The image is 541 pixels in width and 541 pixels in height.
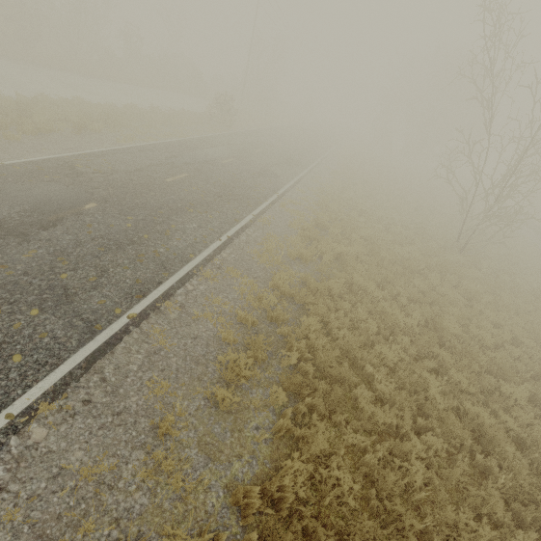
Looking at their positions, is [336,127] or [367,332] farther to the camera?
[336,127]

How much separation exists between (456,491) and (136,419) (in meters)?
5.83

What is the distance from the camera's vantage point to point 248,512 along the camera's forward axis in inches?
169

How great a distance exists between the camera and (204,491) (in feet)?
14.6

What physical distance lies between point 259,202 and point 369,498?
1112 centimetres

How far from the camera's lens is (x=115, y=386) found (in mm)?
5319

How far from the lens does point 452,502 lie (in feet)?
17.9

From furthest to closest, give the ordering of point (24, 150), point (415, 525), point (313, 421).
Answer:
point (24, 150) → point (313, 421) → point (415, 525)

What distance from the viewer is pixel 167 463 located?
4603mm

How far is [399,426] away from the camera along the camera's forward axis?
6.25 meters

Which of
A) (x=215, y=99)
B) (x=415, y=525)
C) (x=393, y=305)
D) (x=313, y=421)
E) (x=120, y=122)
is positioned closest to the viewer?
(x=415, y=525)

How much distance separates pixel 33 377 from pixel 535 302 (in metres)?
17.3

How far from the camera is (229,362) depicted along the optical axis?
5.76m

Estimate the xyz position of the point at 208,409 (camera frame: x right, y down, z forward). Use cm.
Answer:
(-106, 239, 544)

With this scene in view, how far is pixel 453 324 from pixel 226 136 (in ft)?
64.6

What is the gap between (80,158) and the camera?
1196cm

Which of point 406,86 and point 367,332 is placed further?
point 406,86

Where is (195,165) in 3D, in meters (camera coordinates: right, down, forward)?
(-3.63, -5.12, 14.98)

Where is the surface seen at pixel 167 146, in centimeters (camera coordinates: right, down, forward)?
(-547, -666, 1649)

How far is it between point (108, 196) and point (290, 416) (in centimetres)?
866

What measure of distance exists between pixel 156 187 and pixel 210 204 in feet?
6.73

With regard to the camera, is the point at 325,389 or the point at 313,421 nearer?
the point at 313,421

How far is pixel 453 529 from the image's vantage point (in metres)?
4.62
